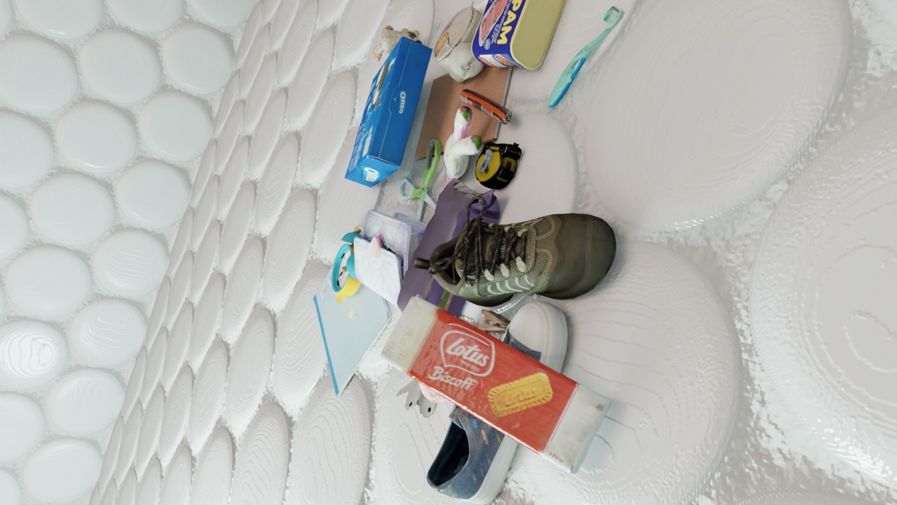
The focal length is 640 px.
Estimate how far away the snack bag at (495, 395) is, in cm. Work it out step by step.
Edges: (392, 330), (593, 437)
Actual span parallel to the image plane ~ 22.1 cm
Span in pixels = sqrt((593 - 392)**2 + (437 - 330)**2) = 228 px
Depth = focal length * actual span / span in pixels = 640 * 22.1 / 228 = 62.0 cm
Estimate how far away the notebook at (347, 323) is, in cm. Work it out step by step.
Edges: (355, 231), (337, 395)
Actual span parallel to the image plane ~ 28.2 cm
Span in pixels = sqrt((355 - 337)**2 + (395 - 231)**2) = 165 px
Depth = focal length * actual span / span in pixels = 640 * 28.2 / 165 = 109.4 cm
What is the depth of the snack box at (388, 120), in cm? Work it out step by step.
Edges: (411, 39), (368, 187)
Actual span parallel to the image plane ~ 25.4 cm
Span in pixels = sqrt((411 - 368)**2 + (187 - 39)**2) = 154 px
Depth = focal length * actual span / span in pixels = 640 * 25.4 / 154 = 105.6 cm
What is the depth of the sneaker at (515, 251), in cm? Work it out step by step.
Edges: (417, 257), (595, 287)
Actual span parallel to the image plane ~ 19.3 cm
Span in pixels = sqrt((595 - 417)**2 + (287 - 257)**2) = 181 px
Depth = focal length * actual span / span in pixels = 640 * 19.3 / 181 = 68.2 cm
